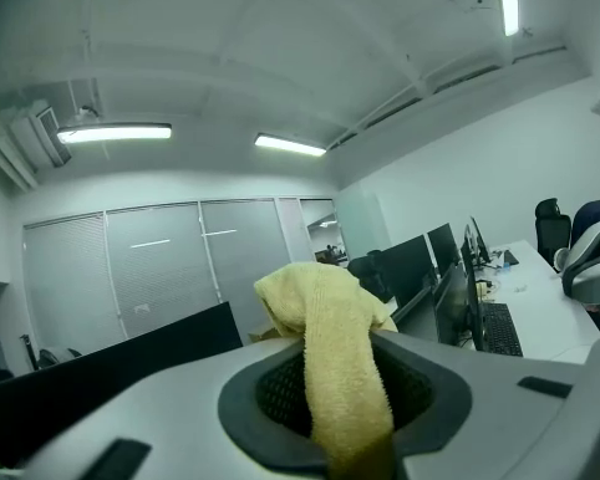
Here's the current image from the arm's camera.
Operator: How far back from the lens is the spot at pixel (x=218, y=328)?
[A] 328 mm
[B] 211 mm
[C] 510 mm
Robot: [C]
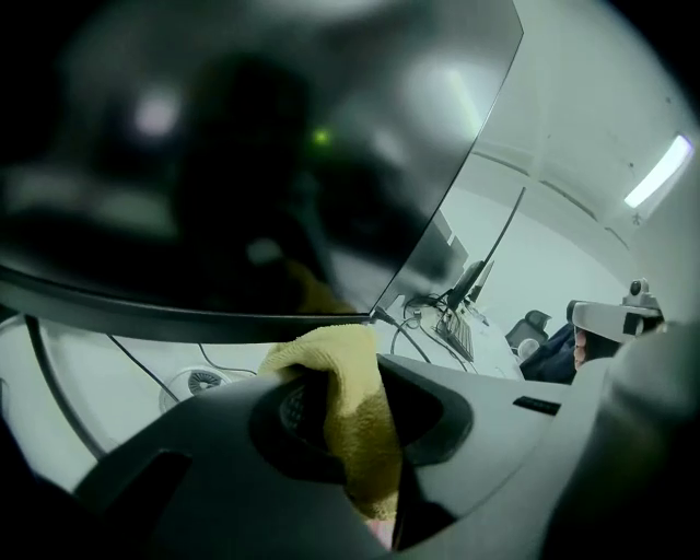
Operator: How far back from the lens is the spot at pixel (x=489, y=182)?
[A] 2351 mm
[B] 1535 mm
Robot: [A]
